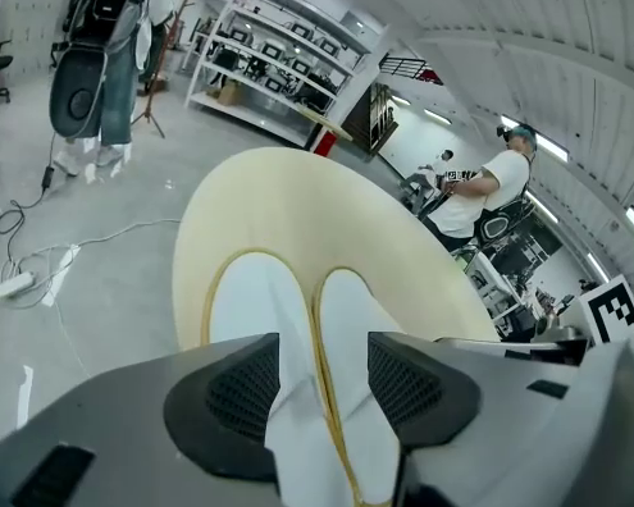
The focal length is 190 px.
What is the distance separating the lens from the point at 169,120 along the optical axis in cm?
161.9

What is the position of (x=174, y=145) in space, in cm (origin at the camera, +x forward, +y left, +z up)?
(144.4, 135.1, 98.5)

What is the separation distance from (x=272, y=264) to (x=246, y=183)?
0.184 metres

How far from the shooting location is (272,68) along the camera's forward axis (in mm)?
2001

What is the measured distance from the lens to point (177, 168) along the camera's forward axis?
1300mm

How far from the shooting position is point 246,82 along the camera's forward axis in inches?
78.40

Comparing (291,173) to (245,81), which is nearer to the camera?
(291,173)

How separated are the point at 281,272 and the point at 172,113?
112.55 inches

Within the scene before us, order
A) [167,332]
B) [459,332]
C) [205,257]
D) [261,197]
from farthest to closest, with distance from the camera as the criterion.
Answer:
1. [167,332]
2. [459,332]
3. [261,197]
4. [205,257]

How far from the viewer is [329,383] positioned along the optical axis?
0.186 metres

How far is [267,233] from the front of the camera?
297 mm

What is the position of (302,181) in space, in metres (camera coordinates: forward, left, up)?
(0.475, 0.037, 0.185)

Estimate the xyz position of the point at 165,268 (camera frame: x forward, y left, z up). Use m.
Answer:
(0.862, 0.769, -0.086)

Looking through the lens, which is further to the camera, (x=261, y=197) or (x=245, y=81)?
(x=245, y=81)

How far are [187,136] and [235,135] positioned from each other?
2.289ft

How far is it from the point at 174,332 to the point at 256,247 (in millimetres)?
788

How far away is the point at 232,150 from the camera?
1900 mm

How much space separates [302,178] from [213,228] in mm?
304

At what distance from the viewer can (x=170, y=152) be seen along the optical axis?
1358 millimetres

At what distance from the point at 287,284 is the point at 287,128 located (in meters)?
3.380

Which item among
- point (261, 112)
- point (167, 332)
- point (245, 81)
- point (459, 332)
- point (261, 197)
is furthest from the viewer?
point (261, 112)

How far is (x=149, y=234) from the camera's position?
0.898 metres
